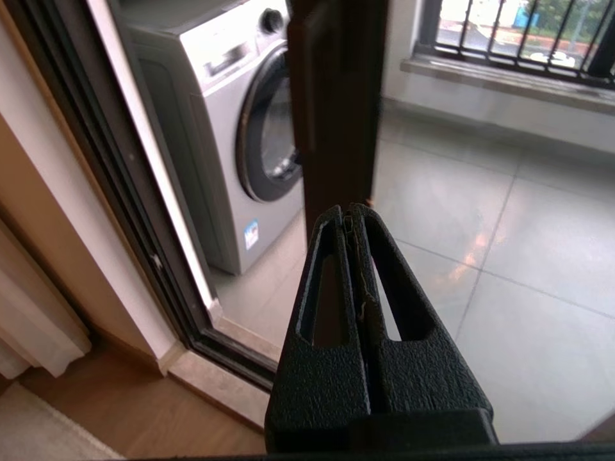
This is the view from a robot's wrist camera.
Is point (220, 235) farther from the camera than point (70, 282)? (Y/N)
Y
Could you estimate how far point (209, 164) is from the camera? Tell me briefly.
Looking through the camera, point (209, 164) is about 1.12 m away.
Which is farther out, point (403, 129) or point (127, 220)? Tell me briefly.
In this photo, of point (403, 129) and point (127, 220), the more distant one is point (403, 129).
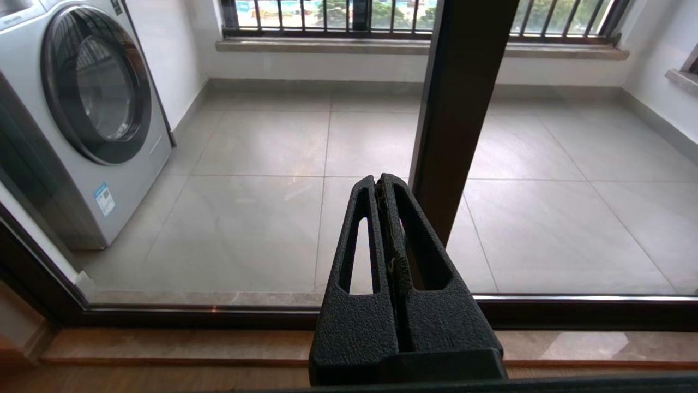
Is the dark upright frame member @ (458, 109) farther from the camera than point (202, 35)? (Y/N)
N
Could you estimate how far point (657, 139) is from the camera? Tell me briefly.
Looking through the camera, point (657, 139) is about 1.71 m away.
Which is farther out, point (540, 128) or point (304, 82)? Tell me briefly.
In this photo, of point (540, 128) and point (304, 82), the more distant one is point (304, 82).
